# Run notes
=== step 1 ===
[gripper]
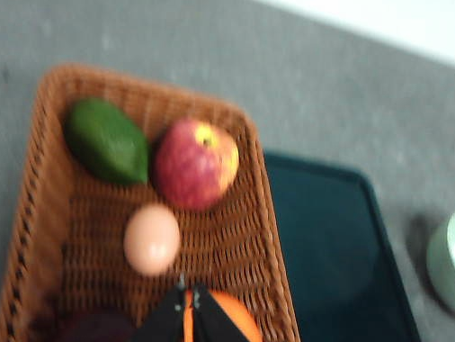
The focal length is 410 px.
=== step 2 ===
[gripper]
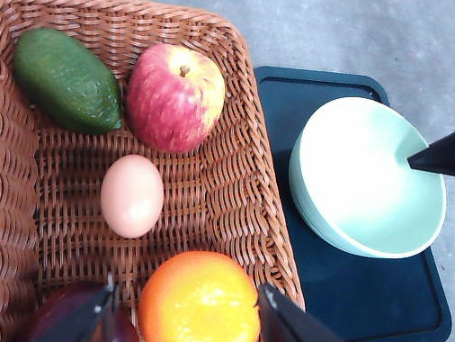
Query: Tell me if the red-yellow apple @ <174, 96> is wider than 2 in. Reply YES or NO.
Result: YES
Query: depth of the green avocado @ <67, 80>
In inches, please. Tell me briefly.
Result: Around 10.6 in.
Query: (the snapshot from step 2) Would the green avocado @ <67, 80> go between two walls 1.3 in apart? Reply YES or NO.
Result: NO
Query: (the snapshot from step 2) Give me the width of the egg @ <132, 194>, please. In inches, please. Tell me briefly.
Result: The egg @ <132, 194>: about 1.7 in.
